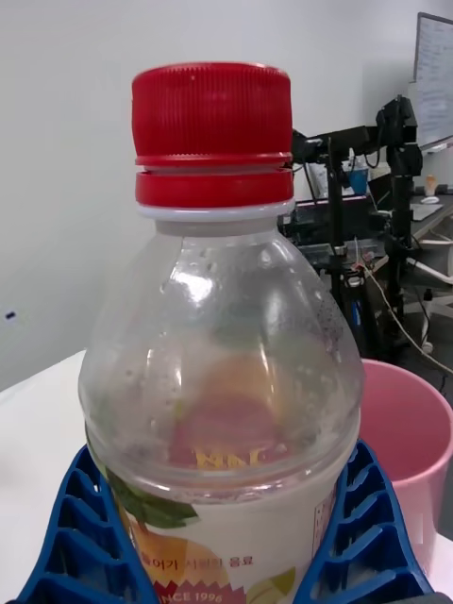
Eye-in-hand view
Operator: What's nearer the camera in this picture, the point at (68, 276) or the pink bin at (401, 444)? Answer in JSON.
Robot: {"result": "pink bin at (401, 444)"}
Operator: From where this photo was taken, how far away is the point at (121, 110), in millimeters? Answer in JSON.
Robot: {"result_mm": 1444}
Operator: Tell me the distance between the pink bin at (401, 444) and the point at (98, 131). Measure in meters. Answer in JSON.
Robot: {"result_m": 1.456}
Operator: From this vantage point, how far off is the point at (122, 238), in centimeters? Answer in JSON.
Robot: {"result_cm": 155.9}
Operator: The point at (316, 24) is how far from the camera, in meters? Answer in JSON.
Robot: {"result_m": 2.161}
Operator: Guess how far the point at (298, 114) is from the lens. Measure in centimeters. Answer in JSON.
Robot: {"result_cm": 219.8}
